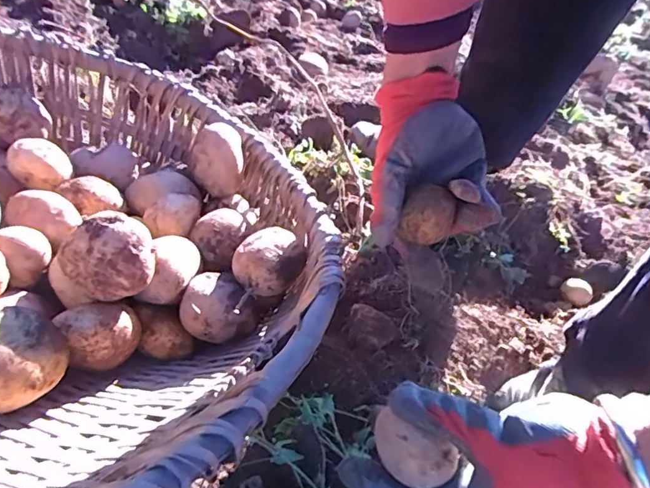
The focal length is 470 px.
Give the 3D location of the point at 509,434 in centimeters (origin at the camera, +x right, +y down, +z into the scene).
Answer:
(9.7, 10.2, 25.4)

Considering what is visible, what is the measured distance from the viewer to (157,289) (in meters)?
0.36

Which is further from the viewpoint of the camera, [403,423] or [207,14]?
[207,14]

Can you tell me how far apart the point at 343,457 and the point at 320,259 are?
160 millimetres

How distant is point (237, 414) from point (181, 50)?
0.93 m

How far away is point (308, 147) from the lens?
67.7cm

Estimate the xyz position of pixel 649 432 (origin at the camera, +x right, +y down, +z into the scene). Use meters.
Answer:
(0.152, 0.090, 0.231)

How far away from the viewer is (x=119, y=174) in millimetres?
469

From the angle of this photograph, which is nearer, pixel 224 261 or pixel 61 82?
pixel 224 261

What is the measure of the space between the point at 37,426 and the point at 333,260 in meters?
0.23

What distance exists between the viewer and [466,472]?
280 mm

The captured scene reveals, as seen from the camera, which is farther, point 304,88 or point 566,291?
point 304,88

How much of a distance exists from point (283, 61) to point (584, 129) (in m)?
0.69

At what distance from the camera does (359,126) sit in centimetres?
79.5

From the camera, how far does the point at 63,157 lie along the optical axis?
17.04 inches

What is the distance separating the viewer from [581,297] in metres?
0.66

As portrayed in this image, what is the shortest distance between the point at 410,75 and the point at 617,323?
0.805 ft

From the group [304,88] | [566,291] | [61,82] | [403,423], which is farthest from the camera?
[304,88]

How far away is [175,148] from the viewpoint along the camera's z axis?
0.55m

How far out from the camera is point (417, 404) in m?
0.28

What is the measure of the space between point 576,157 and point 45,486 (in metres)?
0.99

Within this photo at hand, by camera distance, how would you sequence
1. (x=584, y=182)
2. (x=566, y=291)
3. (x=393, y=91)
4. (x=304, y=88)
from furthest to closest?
(x=304, y=88)
(x=584, y=182)
(x=566, y=291)
(x=393, y=91)

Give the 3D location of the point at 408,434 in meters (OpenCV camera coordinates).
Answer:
(0.048, 0.112, 0.274)
